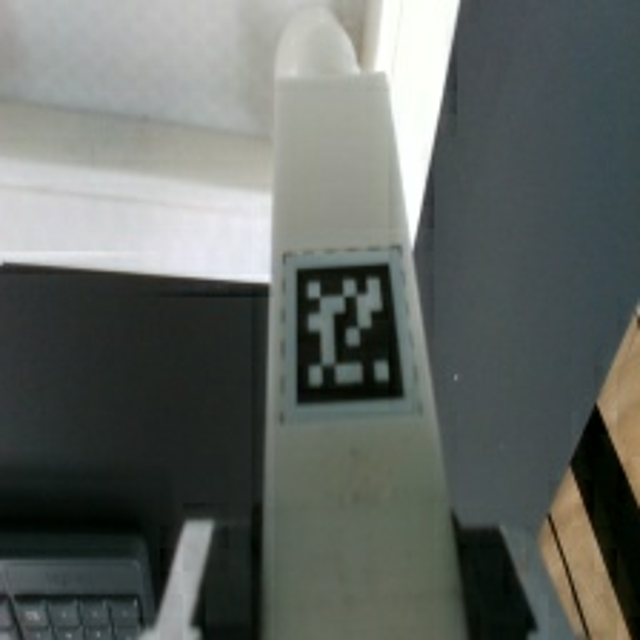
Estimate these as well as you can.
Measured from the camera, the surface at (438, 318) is 0.253 m away.
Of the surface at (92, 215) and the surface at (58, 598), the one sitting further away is the surface at (58, 598).
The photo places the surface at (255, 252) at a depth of 0.192 m.
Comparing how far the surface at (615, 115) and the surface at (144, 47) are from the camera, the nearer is the surface at (144, 47).
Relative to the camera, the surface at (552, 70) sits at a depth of 0.203 m.
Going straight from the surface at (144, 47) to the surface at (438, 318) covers 0.166 m.
